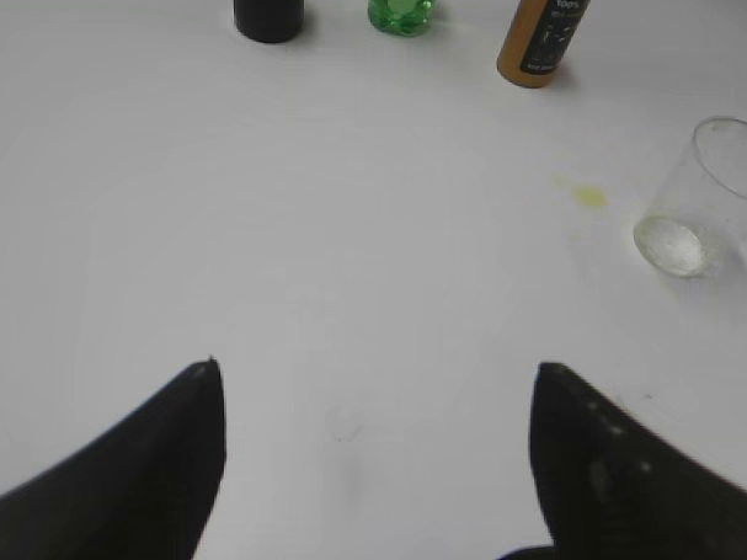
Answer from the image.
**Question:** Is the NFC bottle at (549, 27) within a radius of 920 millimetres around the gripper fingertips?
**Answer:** Yes.

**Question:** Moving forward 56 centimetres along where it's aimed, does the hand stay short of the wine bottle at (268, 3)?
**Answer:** No.

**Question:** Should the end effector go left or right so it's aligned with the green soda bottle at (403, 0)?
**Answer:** Right.

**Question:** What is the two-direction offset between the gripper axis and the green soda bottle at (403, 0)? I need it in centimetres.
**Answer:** Right by 2.4 centimetres, then up by 8.8 centimetres.

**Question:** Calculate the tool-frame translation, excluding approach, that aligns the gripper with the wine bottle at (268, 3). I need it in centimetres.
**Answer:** Left by 8.1 centimetres, then up by 8.5 centimetres.

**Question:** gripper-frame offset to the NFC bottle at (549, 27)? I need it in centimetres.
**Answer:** Right by 13.1 centimetres, then up by 6.7 centimetres, then forward by 37.9 centimetres.

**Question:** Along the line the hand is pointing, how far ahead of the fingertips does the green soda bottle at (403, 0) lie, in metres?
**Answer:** 0.438 metres.

